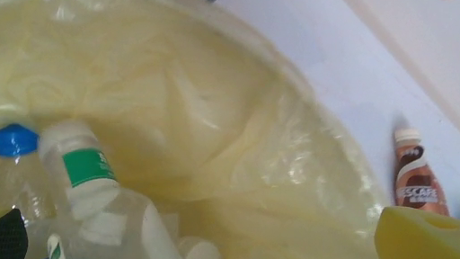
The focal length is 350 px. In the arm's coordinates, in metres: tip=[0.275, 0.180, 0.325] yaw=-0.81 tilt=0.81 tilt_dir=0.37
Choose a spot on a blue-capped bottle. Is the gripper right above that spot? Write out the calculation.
Blue-capped bottle: at (18, 149)
Where the gripper would land: (90, 206)
Error right in the image: about -0.063 m
Error up in the image: about 0.040 m
Image right, in the arm's axes = (cos(yaw), sin(yaw)) = (cos(-0.81), sin(-0.81)) = (0.689, -0.724)
Image up, in the arm's axes = (-sin(yaw), cos(yaw)) = (0.724, 0.689)
Move = error right * image right + error up * image up = -0.063 * (0.689, -0.724) + 0.040 * (0.724, 0.689) = (-0.014, 0.073) m
Goal = tip + move = (0.275, 0.180) + (-0.014, 0.073) = (0.261, 0.253) m
Length of the move = sqrt((-0.014)^2 + 0.073^2) = 0.074 m
Lined up (within 0.02 m)? 0.074 >= 0.02, so no
